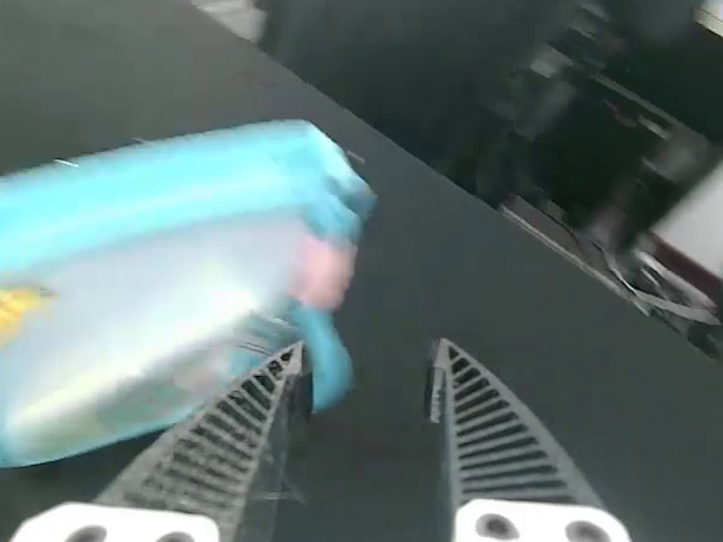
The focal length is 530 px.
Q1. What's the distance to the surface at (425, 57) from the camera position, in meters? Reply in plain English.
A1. Approximately 0.67 metres.

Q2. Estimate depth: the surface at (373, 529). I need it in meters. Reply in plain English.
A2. That's 0.30 metres.

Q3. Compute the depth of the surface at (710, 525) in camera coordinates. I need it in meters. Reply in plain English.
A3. 0.34 metres.

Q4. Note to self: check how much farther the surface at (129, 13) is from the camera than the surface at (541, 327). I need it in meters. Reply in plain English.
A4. The surface at (129, 13) is 0.13 metres farther back.

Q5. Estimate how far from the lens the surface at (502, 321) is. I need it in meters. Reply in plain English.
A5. The camera is 0.41 metres from the surface at (502, 321).

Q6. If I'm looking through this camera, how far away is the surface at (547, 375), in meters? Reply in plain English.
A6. Roughly 0.39 metres from the viewpoint.

